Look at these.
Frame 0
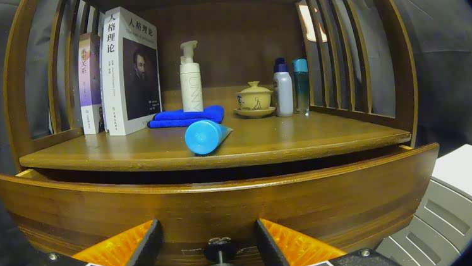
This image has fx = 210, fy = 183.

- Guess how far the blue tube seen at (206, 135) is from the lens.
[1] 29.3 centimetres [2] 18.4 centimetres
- 2
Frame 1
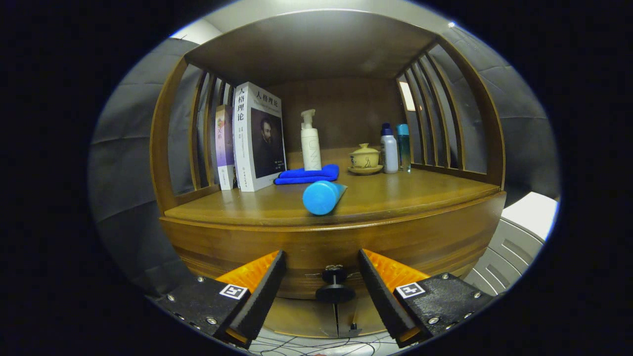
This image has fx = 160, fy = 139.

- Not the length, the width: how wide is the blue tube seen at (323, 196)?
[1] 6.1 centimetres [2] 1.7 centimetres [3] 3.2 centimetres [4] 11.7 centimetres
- 3
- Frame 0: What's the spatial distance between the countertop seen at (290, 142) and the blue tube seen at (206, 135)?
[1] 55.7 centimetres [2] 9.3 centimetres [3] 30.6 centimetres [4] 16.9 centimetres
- 2
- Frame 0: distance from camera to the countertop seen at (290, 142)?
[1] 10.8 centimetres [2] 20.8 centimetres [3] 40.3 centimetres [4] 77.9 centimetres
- 2
